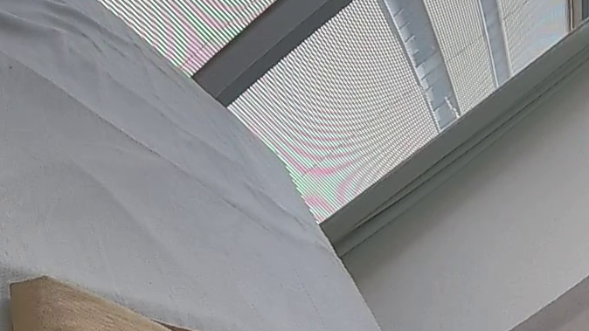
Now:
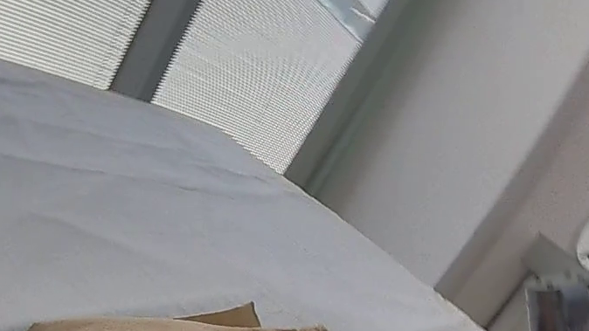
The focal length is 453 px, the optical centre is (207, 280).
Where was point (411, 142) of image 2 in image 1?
[448, 245]
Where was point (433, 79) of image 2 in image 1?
[493, 194]
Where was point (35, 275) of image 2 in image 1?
[53, 225]
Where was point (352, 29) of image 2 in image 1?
[437, 117]
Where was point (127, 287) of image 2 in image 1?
[136, 274]
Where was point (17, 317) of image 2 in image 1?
[19, 260]
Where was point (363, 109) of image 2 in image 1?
[416, 196]
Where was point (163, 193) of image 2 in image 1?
[204, 198]
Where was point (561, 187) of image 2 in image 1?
out of view
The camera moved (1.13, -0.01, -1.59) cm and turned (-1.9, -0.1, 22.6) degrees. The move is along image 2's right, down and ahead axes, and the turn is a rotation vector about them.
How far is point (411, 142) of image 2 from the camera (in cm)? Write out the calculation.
Same point in image 1: (448, 245)
Lens distortion: too large to triangulate
Depth ~ 191.5 cm
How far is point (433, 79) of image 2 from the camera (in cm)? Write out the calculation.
Same point in image 1: (493, 194)
Lens distortion: too large to triangulate
Depth ~ 181.6 cm
